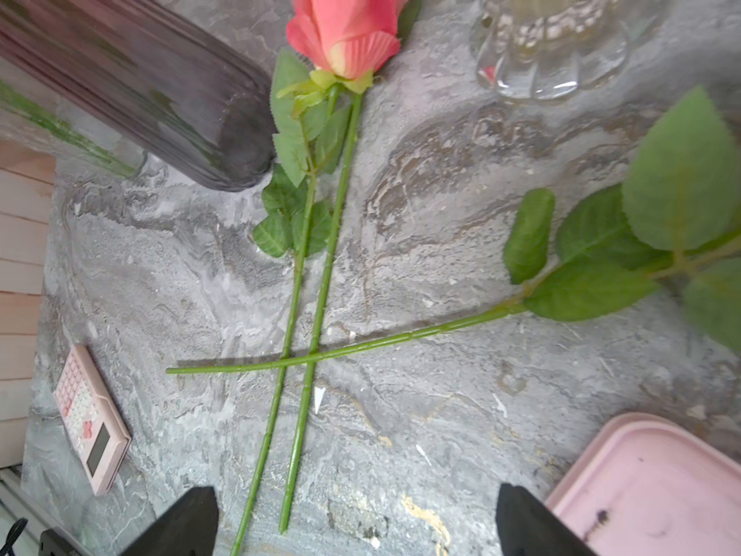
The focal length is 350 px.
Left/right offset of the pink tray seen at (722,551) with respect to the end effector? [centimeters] My estimate is 13.1 centimeters right.
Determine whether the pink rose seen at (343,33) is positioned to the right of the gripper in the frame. nope
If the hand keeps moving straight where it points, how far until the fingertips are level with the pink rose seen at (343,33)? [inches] Roughly 7.3 inches ahead of the tips.
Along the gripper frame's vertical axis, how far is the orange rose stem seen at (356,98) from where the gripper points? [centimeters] It's 10.1 centimeters up.
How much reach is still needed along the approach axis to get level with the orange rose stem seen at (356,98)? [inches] Something like 8.7 inches.
